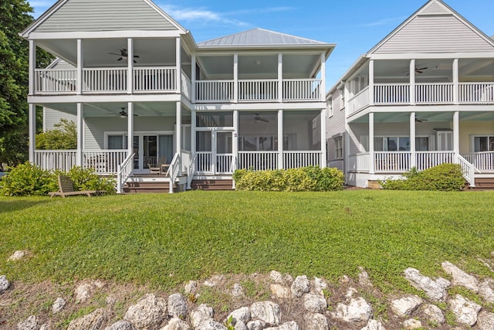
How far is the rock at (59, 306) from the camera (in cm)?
377.1
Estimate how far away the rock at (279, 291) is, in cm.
402.7
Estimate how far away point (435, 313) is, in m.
3.84
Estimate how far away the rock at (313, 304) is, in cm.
387.5
